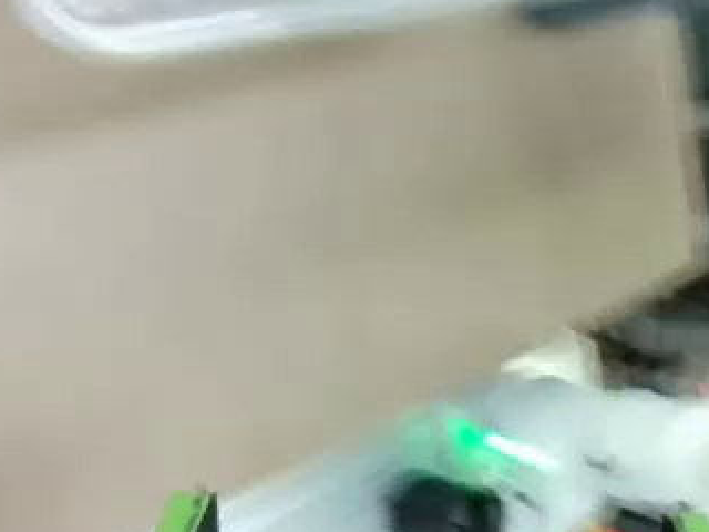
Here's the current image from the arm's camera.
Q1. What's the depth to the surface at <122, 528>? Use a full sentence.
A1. Measured from the camera, the surface at <122, 528> is 0.49 meters away.

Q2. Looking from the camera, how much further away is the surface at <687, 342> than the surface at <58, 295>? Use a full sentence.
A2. Subtracting the depth of the surface at <58, 295> from that of the surface at <687, 342> gives 1.52 meters.

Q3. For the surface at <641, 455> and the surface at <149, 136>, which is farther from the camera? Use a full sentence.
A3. Of the surface at <641, 455> and the surface at <149, 136>, the more distant from the viewpoint is the surface at <641, 455>.

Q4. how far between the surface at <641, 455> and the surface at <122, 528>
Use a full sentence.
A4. The Euclidean distance from the surface at <641, 455> to the surface at <122, 528> measures 0.49 meters.

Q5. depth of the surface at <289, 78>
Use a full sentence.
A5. The camera is separated from the surface at <289, 78> by 0.56 meters.

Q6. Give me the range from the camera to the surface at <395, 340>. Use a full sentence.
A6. In this image, the depth of the surface at <395, 340> is roughly 0.62 meters.

